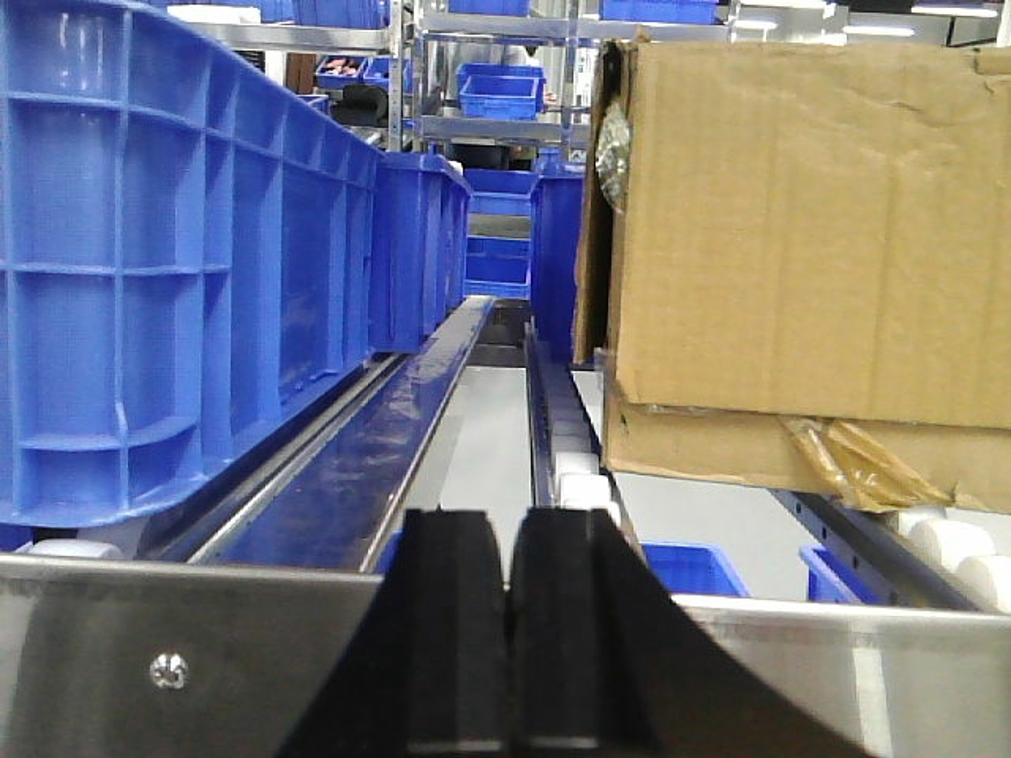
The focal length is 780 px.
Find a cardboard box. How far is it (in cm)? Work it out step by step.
Pixel: (790, 239)
Edge pixels: (793, 45), (793, 490)
Apparent size = 490 - 45 = 445 px
Real size ≈ 18.8 cm
Depth = focal length · real size / apparent size = 780 · 18.8 / 445 = 33.0 cm
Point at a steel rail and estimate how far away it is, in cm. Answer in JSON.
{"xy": [176, 648], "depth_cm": 20.6}
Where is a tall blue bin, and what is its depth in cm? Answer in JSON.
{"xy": [158, 253], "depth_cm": 26.4}
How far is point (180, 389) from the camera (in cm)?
28.0
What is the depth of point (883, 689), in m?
0.206
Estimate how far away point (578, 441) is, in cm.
41.9
